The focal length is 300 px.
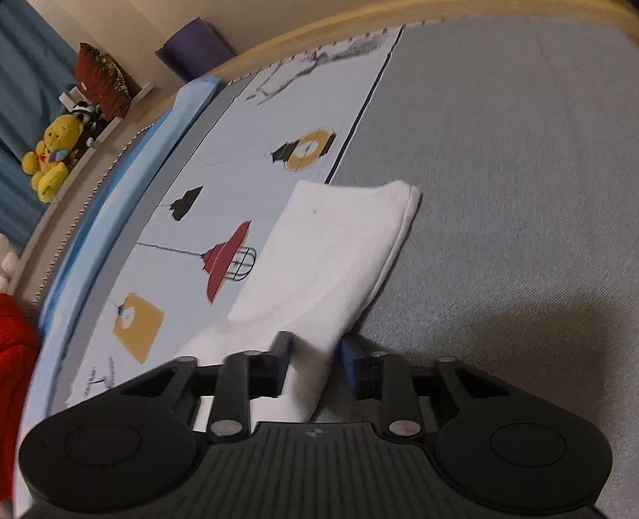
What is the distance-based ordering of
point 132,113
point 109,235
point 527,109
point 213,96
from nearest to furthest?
point 527,109
point 109,235
point 213,96
point 132,113

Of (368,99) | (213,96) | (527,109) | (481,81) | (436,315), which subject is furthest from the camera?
(213,96)

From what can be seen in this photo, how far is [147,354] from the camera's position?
25.4 cm

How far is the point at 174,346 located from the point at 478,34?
0.50 meters

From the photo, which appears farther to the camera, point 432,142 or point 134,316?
point 134,316

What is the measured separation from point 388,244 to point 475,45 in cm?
30.1

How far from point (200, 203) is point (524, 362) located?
363 mm

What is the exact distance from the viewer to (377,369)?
0.09m

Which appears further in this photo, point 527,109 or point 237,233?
point 237,233

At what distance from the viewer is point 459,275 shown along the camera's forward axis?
0.483 feet

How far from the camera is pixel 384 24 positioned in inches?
15.46

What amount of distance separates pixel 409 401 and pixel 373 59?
16.46 inches

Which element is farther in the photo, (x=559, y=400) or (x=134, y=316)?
(x=134, y=316)

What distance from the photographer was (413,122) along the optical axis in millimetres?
231

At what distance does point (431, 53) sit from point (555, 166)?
23.8 cm

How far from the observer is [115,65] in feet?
2.66

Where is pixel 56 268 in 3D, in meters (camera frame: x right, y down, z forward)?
(-0.923, 0.021, 0.763)

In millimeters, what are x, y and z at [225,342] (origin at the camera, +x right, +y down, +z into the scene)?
(-59, 52, 178)

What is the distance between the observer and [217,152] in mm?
422

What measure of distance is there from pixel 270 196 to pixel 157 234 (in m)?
0.21

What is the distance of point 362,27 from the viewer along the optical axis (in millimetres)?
414

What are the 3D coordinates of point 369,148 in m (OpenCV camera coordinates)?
(0.041, -0.093, 0.240)

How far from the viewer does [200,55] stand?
851mm
